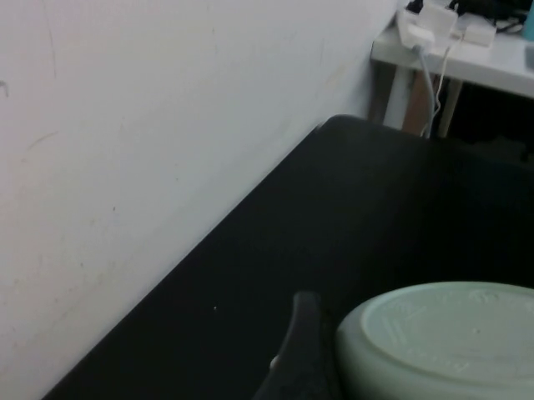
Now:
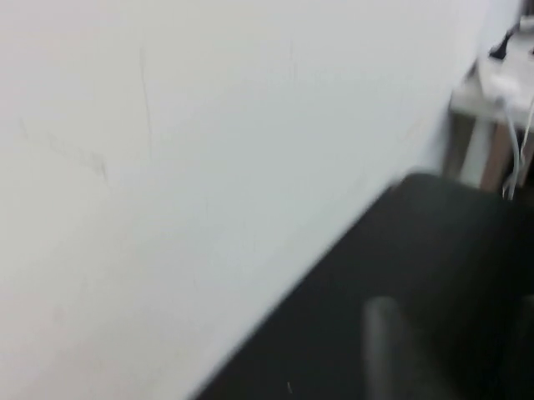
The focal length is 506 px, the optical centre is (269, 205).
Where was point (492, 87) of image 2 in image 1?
[410, 36]
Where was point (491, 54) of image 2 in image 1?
[409, 8]
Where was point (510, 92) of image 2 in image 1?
[426, 41]
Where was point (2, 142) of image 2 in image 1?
out of view
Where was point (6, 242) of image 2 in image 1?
out of view
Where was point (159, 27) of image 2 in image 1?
out of view
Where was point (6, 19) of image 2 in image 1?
out of view
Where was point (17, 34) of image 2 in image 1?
out of view
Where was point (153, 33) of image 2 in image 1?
out of view
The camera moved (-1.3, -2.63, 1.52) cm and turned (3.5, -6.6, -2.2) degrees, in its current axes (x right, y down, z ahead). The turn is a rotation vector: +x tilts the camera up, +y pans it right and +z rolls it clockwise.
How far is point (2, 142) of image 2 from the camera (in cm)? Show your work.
Same point in image 1: out of view, so can't triangulate
Estimated depth ≈ 23.5 cm
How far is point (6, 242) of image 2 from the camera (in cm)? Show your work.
Same point in image 1: out of view, so can't triangulate
Estimated depth ≈ 25.6 cm
